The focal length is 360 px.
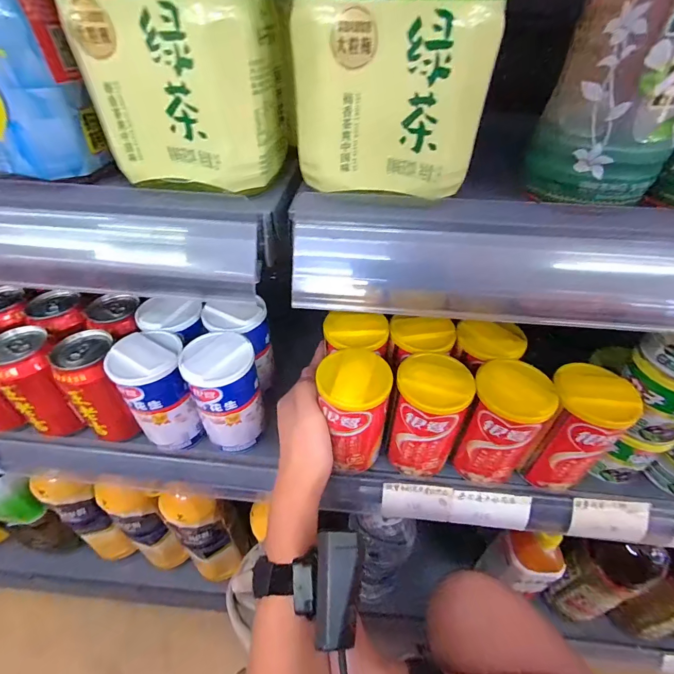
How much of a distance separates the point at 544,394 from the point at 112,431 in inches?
16.58

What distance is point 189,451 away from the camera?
15.43 inches

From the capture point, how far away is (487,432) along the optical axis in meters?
0.317

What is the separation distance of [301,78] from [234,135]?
42 mm

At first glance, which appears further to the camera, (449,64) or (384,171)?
(384,171)

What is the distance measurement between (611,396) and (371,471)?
0.225m

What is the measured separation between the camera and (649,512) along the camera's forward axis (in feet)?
1.204

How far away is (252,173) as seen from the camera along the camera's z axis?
0.639ft

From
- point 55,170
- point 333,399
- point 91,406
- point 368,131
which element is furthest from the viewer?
point 91,406

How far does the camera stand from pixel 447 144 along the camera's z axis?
6.78 inches

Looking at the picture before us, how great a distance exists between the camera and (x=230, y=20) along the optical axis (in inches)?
6.05

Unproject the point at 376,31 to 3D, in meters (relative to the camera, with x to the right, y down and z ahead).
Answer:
(0.016, -0.125, 0.149)

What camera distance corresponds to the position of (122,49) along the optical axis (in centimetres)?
15.9

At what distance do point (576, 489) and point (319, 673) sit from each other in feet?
0.946

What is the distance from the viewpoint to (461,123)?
16.9 centimetres

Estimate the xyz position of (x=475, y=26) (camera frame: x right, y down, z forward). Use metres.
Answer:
(0.055, -0.124, 0.145)

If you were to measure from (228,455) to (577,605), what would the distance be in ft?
2.031

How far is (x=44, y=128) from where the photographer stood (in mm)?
189

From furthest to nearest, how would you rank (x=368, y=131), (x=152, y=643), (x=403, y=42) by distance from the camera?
1. (x=152, y=643)
2. (x=368, y=131)
3. (x=403, y=42)

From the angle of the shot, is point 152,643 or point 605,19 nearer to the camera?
point 605,19

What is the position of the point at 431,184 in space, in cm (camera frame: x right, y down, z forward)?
(4.8, -7.7, 18.5)

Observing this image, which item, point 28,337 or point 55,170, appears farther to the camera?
point 28,337

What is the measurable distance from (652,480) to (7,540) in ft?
3.256
